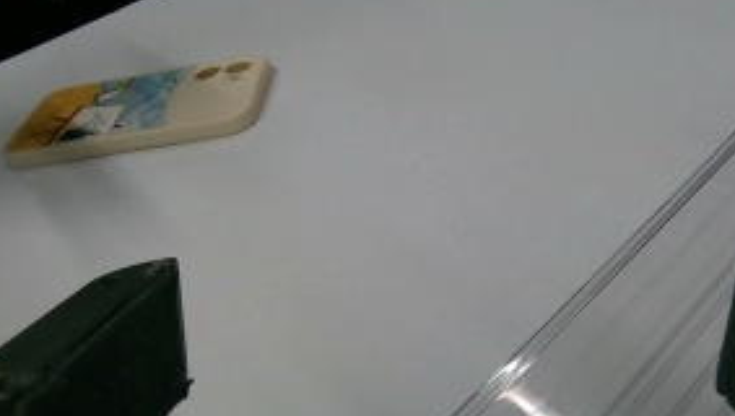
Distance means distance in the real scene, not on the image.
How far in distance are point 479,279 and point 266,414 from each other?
95 millimetres

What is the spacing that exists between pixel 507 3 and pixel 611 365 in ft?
0.88

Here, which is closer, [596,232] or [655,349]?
[655,349]

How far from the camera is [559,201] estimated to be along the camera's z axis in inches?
9.49

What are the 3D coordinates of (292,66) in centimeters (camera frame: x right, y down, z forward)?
(-4.9, -9.3, 38.2)

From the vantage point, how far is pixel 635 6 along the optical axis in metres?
0.34

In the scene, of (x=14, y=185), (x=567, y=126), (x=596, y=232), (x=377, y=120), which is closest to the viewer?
(x=596, y=232)

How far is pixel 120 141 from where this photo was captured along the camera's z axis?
0.35 m

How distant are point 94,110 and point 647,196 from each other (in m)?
0.34

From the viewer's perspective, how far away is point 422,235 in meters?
0.25

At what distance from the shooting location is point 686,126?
0.25 m

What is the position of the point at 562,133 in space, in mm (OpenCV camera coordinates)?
(95, -36, 271)

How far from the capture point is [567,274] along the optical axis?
214 millimetres

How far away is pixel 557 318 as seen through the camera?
0.647 ft

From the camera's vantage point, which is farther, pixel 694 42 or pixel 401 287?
pixel 694 42

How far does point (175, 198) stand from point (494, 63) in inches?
7.65

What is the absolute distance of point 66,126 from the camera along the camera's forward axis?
1.236ft

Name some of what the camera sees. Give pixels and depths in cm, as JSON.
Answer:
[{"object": "tray", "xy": [673, 354], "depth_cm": 18.0}]
